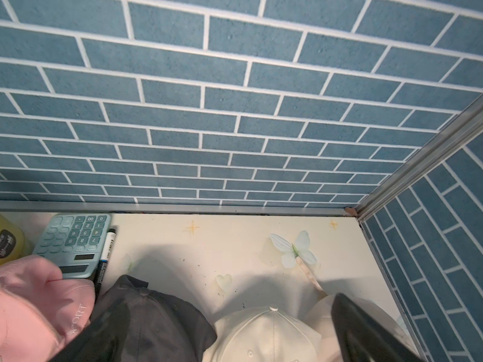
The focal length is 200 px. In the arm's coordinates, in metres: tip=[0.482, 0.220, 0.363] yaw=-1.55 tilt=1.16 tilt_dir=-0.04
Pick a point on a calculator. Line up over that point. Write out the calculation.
Calculator: at (73, 244)
Going straight down, the gripper lands at: (200, 349)
Error right in the picture ≈ -0.267 m
Error up in the picture ≈ 0.155 m
Picture right, in the arm's axes = (cos(yaw), sin(yaw)) = (cos(-1.55), sin(-1.55)) = (0.021, -1.000)
Picture up, in the arm's axes = (-sin(yaw), cos(yaw)) = (1.000, 0.021)
Move = error right × picture right + error up × picture up = -0.267 × (0.021, -1.000) + 0.155 × (1.000, 0.021) = (0.149, 0.270) m
New position = tip + move = (0.482, 0.220) + (0.149, 0.270) = (0.631, 0.490) m
Length of the move = √(0.149² + 0.270²) = 0.308 m
Already lined up (within 0.02 m)? 0.308 ≥ 0.02, so no
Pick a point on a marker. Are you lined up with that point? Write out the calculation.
Marker: at (103, 260)
Going straight down, the gripper lands at: (200, 349)
Error right in the picture ≈ -0.204 m
Error up in the picture ≈ 0.131 m
Picture right, in the arm's axes = (cos(yaw), sin(yaw)) = (cos(-1.55), sin(-1.55)) = (0.021, -1.000)
Picture up, in the arm's axes = (-sin(yaw), cos(yaw)) = (1.000, 0.021)
Move = error right × picture right + error up × picture up = -0.204 × (0.021, -1.000) + 0.131 × (1.000, 0.021) = (0.127, 0.207) m
New position = tip + move = (0.482, 0.220) + (0.127, 0.207) = (0.609, 0.427) m
Length of the move = √(0.127² + 0.207²) = 0.243 m
Lined up (within 0.02 m)? 0.243 ≥ 0.02, so no
